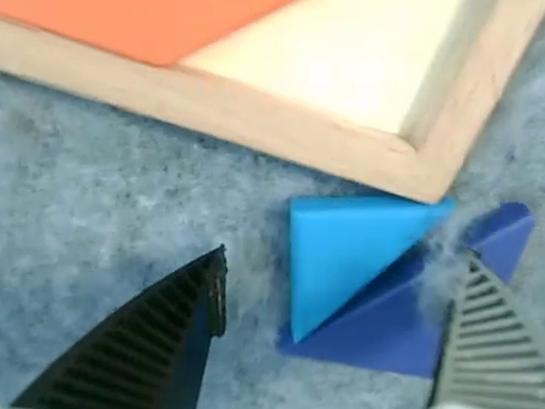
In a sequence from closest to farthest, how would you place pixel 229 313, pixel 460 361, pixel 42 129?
pixel 460 361, pixel 42 129, pixel 229 313

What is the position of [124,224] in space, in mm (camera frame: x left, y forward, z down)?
(35, 127, 5)

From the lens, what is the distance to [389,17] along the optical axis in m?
0.104

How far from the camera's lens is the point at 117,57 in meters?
0.100

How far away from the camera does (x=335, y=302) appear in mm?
130

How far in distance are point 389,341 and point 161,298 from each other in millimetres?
60

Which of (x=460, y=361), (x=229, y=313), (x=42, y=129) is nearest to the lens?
(x=460, y=361)

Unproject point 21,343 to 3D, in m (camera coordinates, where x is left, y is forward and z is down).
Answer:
(0.066, 0.143, 0.037)

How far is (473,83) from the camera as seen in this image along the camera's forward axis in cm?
10.6

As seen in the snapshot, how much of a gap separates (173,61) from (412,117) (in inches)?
1.96

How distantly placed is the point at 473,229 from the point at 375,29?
54mm

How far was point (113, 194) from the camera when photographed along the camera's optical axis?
0.123 m

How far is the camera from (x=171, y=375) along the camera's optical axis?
0.092 meters

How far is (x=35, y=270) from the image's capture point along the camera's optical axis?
0.434ft

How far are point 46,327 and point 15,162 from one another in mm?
47

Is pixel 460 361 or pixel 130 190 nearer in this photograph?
pixel 460 361

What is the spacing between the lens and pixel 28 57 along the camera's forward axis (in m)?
0.099

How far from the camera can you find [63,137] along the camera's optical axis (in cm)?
11.6

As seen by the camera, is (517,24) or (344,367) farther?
(344,367)

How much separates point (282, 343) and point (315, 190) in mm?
43

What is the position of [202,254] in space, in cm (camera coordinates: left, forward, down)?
(1.7, 13.2, 1.2)

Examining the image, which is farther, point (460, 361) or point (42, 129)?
point (42, 129)
